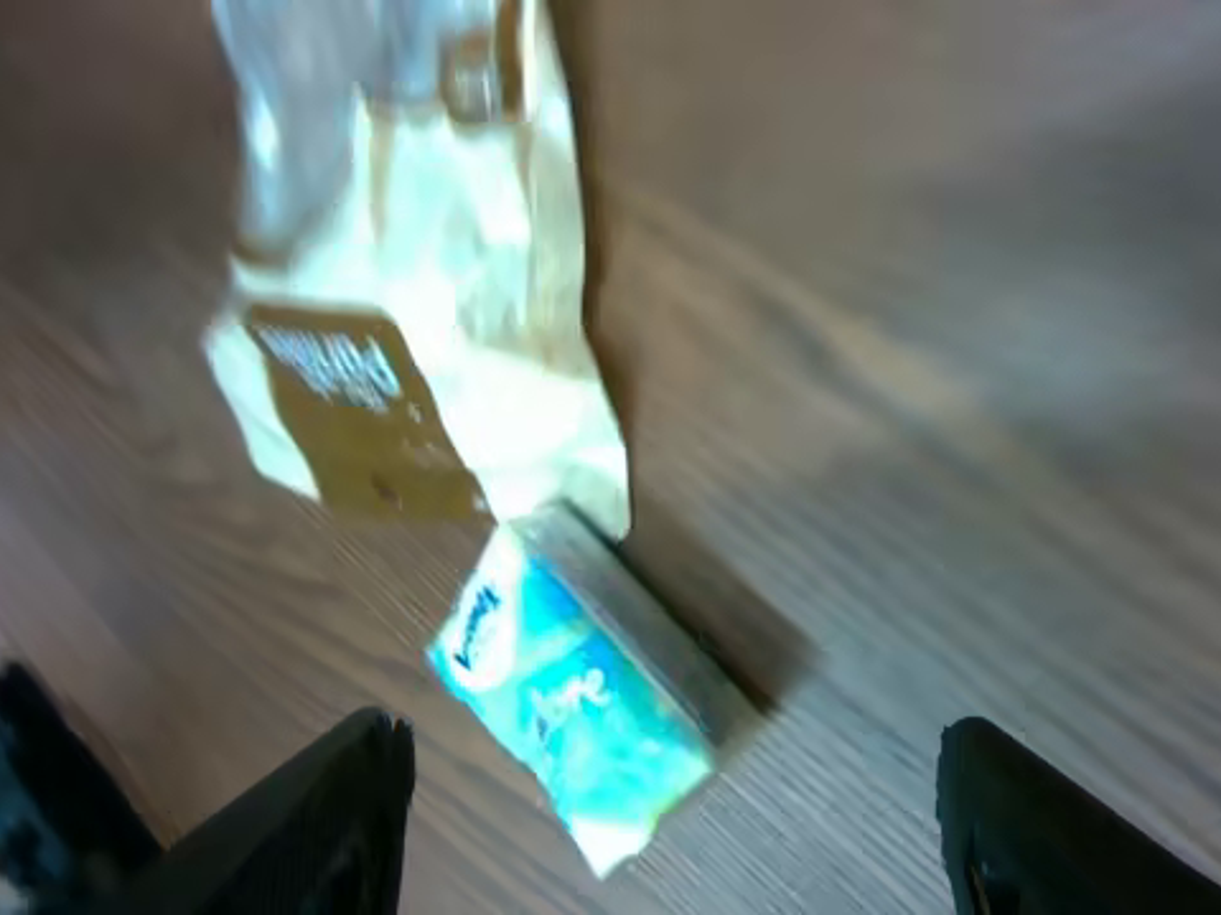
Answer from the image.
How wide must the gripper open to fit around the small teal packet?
The estimated width of the small teal packet is 4.9 cm.
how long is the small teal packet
The physical length of the small teal packet comes to roughly 7.1 cm.
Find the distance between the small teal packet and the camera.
The small teal packet sits 17.7 cm from the camera.
